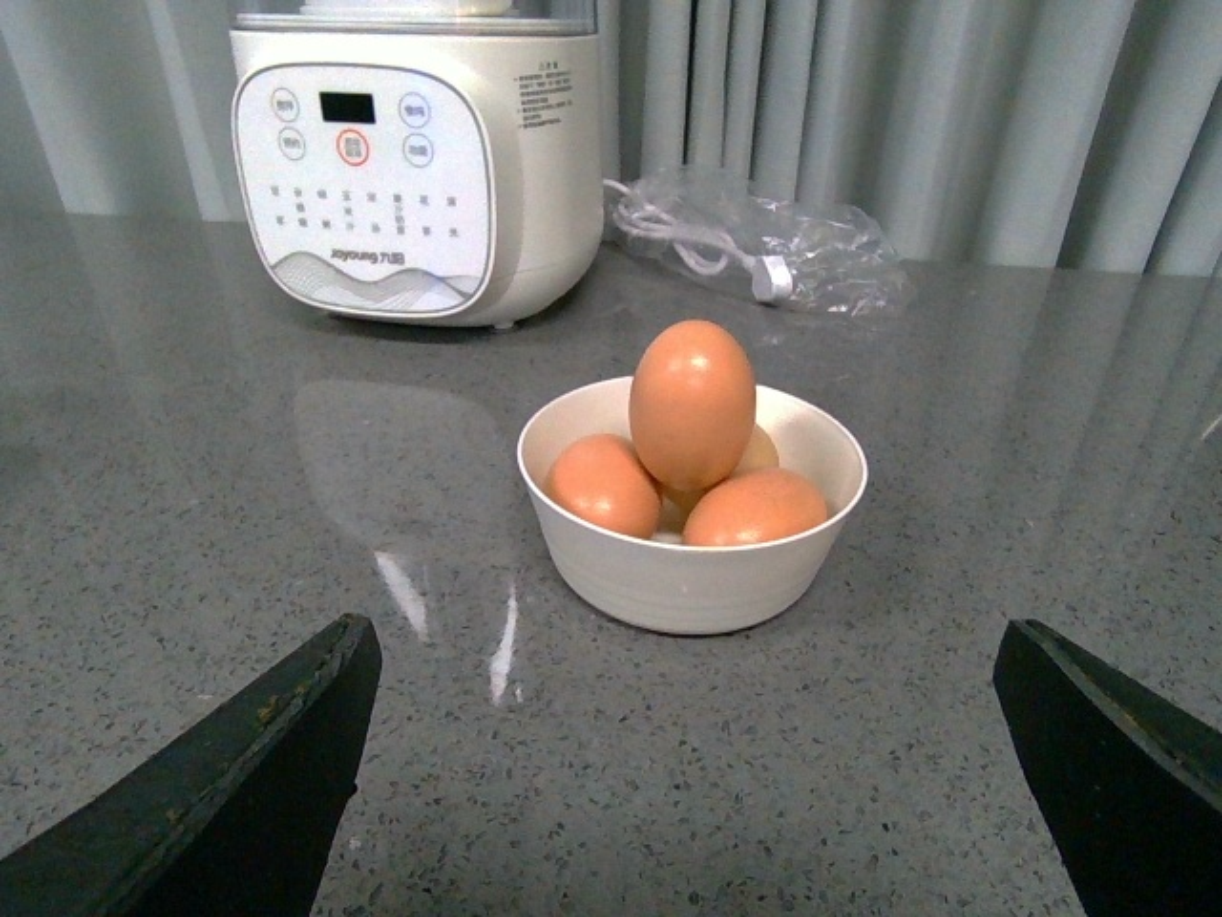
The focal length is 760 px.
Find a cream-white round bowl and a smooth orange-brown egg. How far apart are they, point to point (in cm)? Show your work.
Cream-white round bowl: at (663, 587), depth ~ 23.3 cm
Smooth orange-brown egg: at (766, 505), depth ~ 24.3 cm
Offset across the image ~ 4.2 cm
Depth offset = 24.3 - 23.3 = 1.0 cm
Distance = sqrt(offset across the image**2 + depth offset**2) = sqrt(4.2**2 + 1.0**2) = 4.3 cm
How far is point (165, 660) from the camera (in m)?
0.24
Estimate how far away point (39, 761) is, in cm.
20.6
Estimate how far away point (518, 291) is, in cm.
45.3
